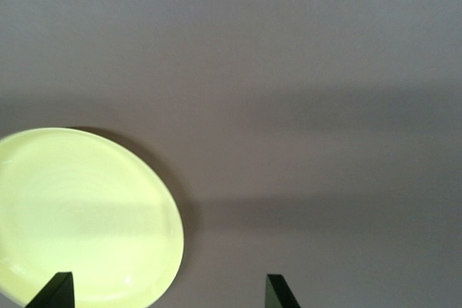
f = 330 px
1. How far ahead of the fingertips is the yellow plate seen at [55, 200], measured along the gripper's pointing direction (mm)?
114
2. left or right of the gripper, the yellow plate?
left
